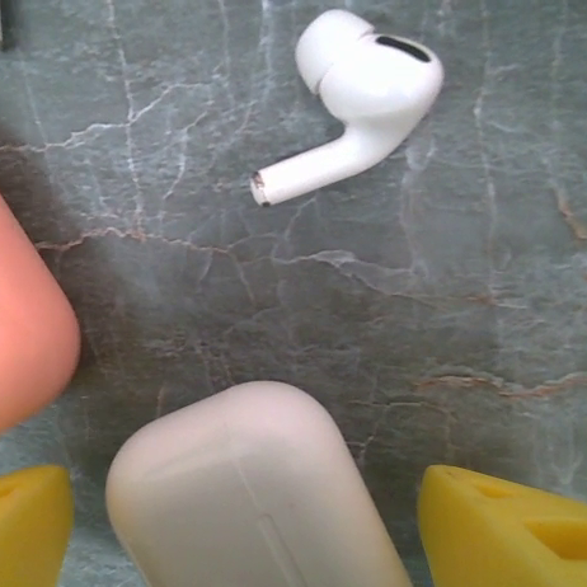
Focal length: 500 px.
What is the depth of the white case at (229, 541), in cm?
7.7
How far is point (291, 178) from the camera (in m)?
0.08
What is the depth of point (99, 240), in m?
0.09
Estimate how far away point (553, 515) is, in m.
0.07
